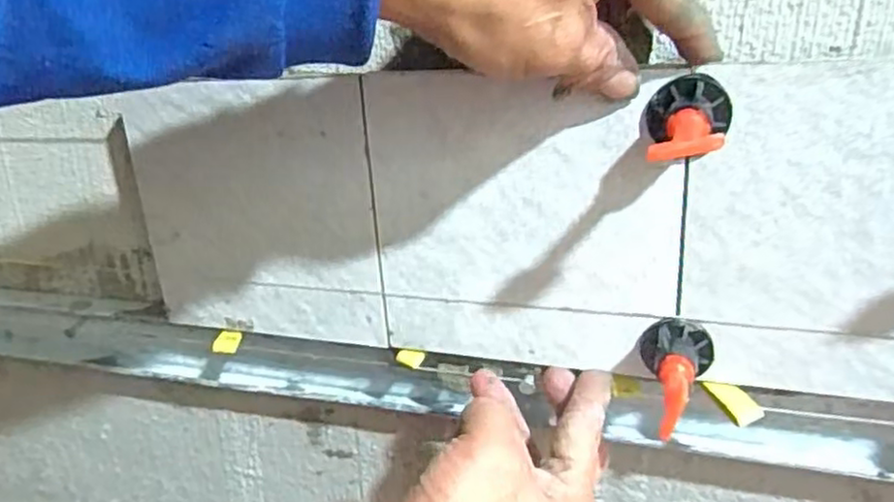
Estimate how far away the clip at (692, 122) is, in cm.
28.2
